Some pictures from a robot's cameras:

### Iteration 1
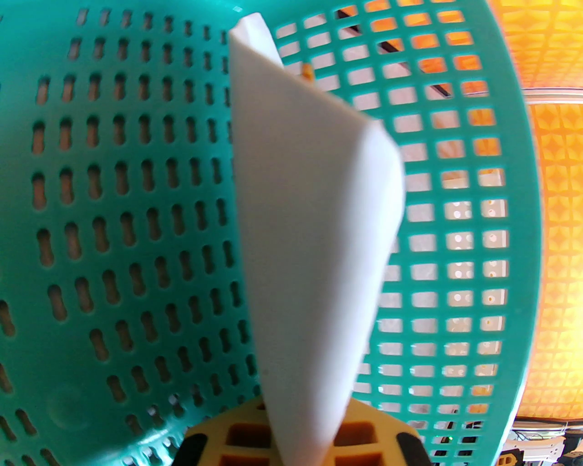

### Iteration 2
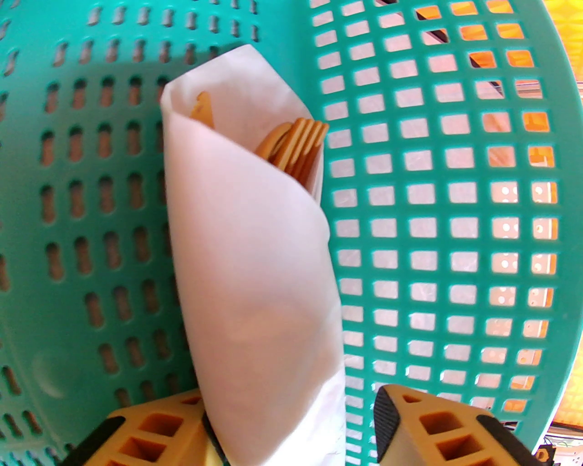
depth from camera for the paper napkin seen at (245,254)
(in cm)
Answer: I'd say 6.4 cm.
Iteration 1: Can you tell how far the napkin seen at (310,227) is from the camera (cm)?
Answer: Close to 4.3 cm.
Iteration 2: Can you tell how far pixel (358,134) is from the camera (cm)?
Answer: Close to 11.2 cm.
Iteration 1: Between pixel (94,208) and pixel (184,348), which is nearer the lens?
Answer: Pixel (94,208) is nearer the lens.
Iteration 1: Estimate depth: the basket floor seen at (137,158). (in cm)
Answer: Somewhere near 8.3 cm.
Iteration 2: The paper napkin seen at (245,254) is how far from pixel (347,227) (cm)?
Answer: Just about 6.8 cm.
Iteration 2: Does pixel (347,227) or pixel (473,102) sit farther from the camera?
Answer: The more distant is pixel (347,227).
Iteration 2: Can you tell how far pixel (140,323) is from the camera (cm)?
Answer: 7.8 cm.
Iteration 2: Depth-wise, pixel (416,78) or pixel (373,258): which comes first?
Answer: Should be pixel (416,78).
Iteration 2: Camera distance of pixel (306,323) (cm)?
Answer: 7.6 cm from the camera.
